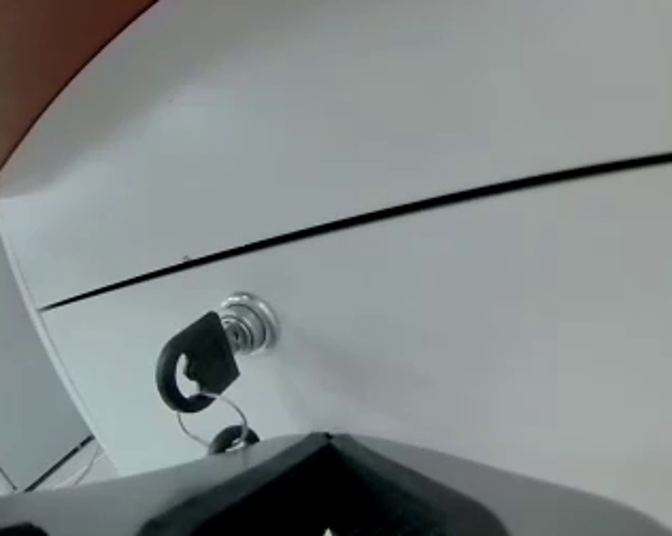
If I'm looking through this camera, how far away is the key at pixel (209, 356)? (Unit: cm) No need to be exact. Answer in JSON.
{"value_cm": 9}
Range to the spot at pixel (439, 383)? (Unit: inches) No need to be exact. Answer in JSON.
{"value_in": 4}
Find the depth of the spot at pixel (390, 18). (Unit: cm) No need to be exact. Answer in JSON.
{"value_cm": 6}
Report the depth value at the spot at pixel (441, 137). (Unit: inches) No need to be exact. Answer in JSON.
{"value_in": 3}
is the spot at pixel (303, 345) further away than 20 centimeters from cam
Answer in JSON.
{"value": false}
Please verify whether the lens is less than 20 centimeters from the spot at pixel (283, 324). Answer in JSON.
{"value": true}
